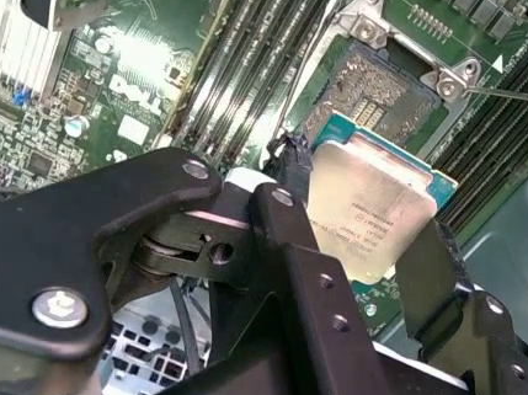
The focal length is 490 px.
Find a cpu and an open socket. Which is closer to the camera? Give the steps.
Cpu: pixel (374, 212), depth ~ 15.3 cm
Open socket: pixel (382, 84), depth ~ 23.0 cm
Depths: 15.3 < 23.0
Closer: cpu
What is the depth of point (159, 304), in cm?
32.8
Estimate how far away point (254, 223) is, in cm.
10.8
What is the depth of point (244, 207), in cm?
11.4
